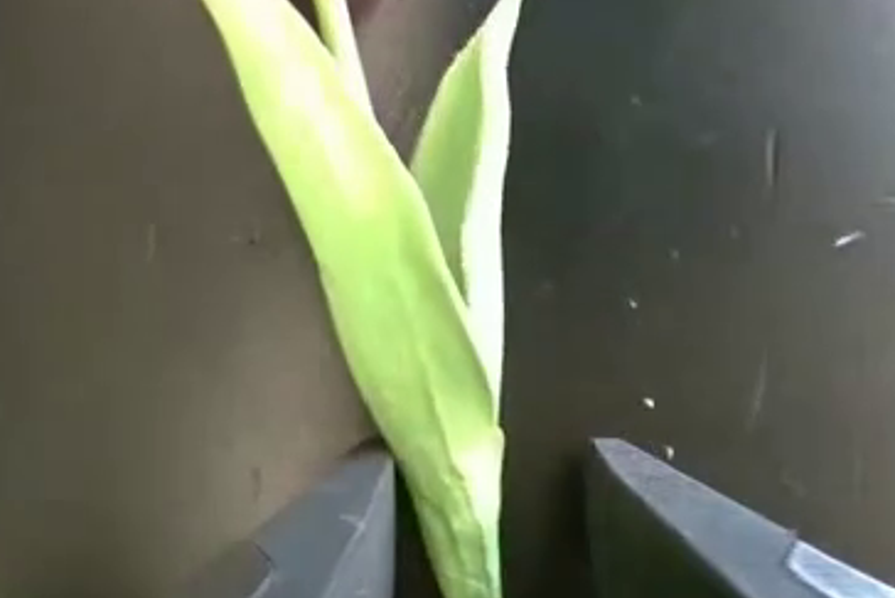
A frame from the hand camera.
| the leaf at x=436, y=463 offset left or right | left: 10 mm |
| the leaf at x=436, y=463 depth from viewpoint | 102 mm |
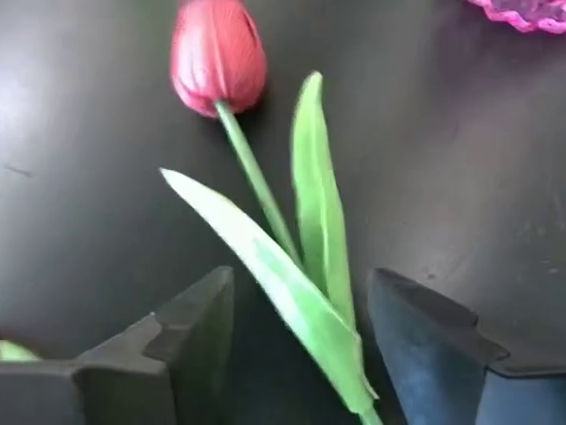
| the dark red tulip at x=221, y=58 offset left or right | left: 26 mm |
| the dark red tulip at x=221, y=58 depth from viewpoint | 127 mm |
